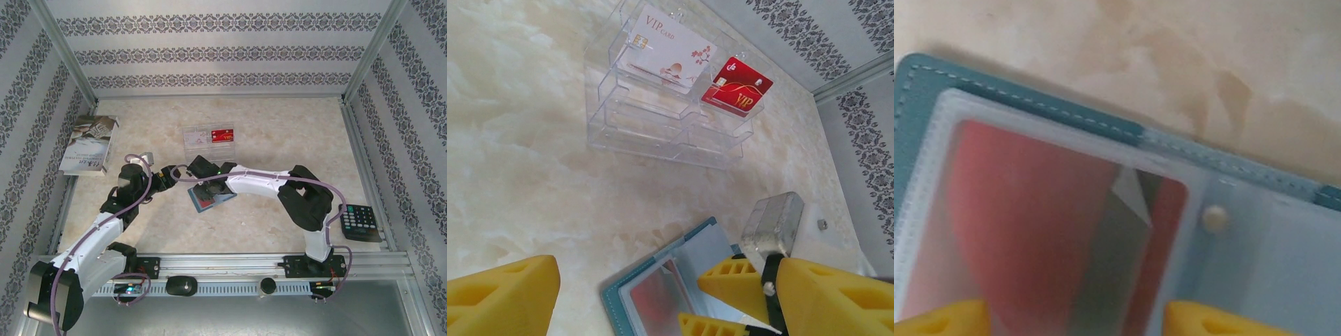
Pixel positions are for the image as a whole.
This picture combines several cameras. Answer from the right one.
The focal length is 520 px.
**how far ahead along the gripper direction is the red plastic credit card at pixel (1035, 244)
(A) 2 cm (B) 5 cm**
A

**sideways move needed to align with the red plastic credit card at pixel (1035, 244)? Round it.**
Left by 1 cm

